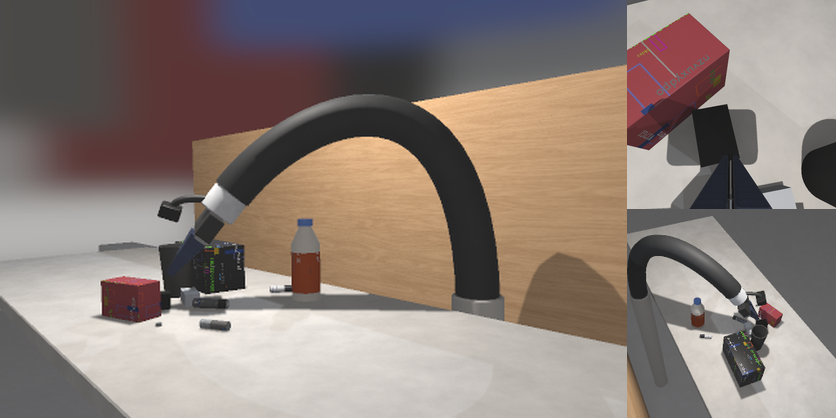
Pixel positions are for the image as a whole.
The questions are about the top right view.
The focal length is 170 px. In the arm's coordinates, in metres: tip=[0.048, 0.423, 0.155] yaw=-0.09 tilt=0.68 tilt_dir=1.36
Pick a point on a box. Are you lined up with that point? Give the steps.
Box: pixel (658, 83)
Spot straight below the gripper: (724, 164)
Error right in the picture ≈ -0.048 m
Error up in the picture ≈ 0.050 m
Picture right, in the arm's axes = (cos(yaw), sin(yaw)) = (cos(-0.09), sin(-0.09)) = (0.996, -0.090)
Picture up, in the arm's axes = (-sin(yaw), cos(yaw)) = (0.090, 0.996)
Move = error right × picture right + error up × picture up = -0.048 × (0.996, -0.090) + 0.050 × (0.090, 0.996) = (-0.043, 0.054) m
New position = tip + move = (0.048, 0.423) + (-0.043, 0.054) = (0.005, 0.477) m
Distance to move = √((-0.043)² + 0.054²) = 0.069 m
Lined up (within 0.02 m)? 0.069 ≥ 0.02, so no
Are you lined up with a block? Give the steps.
Block: pixel (714, 134)
Spot straight below the gripper: (724, 164)
Error right in the picture ≈ -0.010 m
Error up in the picture ≈ 0.022 m
Picture right, in the arm's axes = (cos(yaw), sin(yaw)) = (cos(-0.09), sin(-0.09)) = (0.996, -0.090)
Picture up, in the arm's axes = (-sin(yaw), cos(yaw)) = (0.090, 0.996)
Move = error right × picture right + error up × picture up = -0.010 × (0.996, -0.090) + 0.022 × (0.090, 0.996) = (-0.008, 0.023) m
New position = tip + move = (0.048, 0.423) + (-0.008, 0.023) = (0.040, 0.446) m
Distance to move = √((-0.008)² + 0.023²) = 0.024 m
Lined up (within 0.02 m)? 0.024 ≥ 0.02, so no
